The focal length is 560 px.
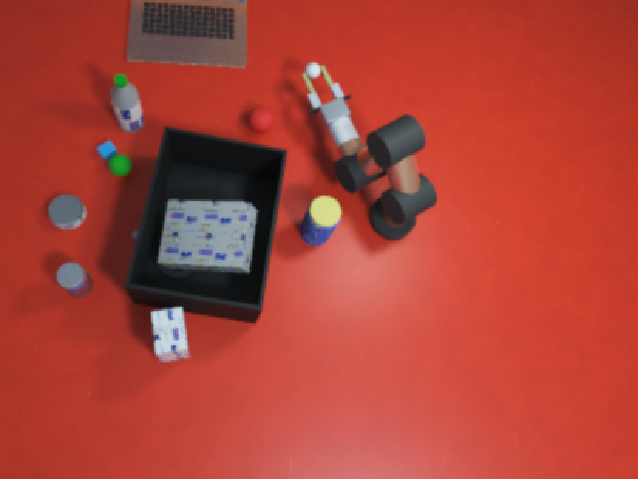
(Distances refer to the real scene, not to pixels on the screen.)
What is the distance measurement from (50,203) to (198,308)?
0.460m

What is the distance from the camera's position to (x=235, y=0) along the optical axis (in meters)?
1.642

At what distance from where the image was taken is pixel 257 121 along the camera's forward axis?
1.476 m

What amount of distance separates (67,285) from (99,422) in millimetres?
318

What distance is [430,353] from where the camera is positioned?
1.426 m

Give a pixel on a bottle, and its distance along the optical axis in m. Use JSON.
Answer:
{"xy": [127, 104], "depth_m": 1.338}

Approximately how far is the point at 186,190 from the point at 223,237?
247mm

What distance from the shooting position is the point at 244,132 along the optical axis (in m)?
1.529

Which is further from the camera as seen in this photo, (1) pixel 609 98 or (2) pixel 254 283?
(1) pixel 609 98

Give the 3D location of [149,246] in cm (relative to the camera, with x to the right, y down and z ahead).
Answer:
(-41.5, 1.7, 133.6)

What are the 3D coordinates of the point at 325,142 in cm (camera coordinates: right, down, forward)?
(1.6, -27.2, 156.4)

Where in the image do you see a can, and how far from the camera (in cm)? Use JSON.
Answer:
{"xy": [67, 210], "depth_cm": 133.2}

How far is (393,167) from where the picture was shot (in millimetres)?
1312

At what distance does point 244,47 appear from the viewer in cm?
160.4

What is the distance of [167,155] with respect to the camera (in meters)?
1.363

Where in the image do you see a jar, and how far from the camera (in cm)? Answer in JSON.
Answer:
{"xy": [74, 280], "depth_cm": 121.7}

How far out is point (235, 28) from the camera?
161.9 cm

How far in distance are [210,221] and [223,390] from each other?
0.397 metres
